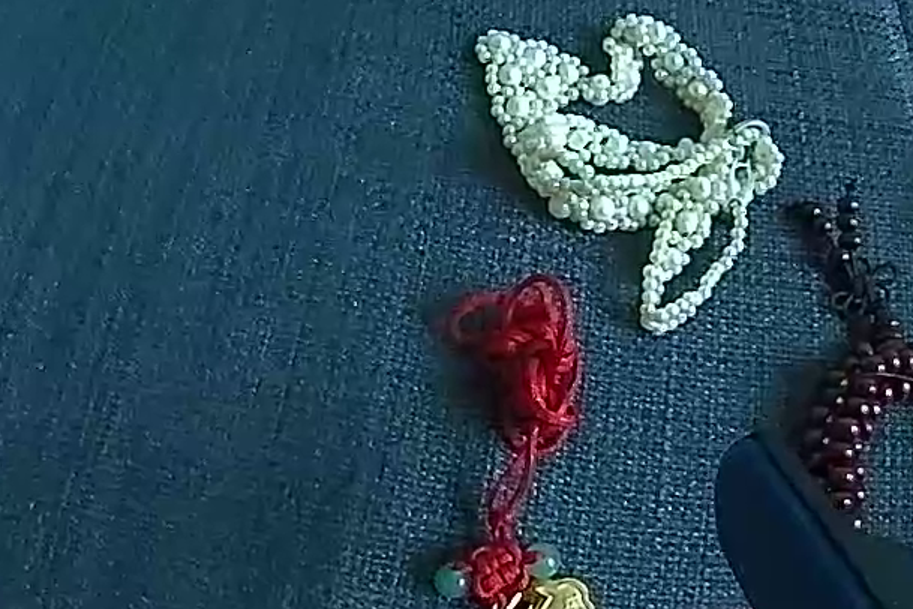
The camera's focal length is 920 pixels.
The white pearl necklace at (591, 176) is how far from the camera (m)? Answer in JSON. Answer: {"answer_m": 0.179}
